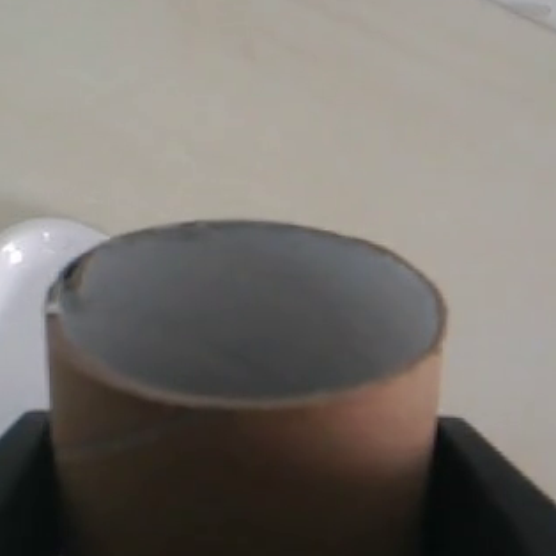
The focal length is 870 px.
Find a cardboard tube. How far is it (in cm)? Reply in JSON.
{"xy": [264, 475], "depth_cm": 8.6}
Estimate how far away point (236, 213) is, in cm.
41.3
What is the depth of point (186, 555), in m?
0.090
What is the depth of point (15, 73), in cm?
43.2
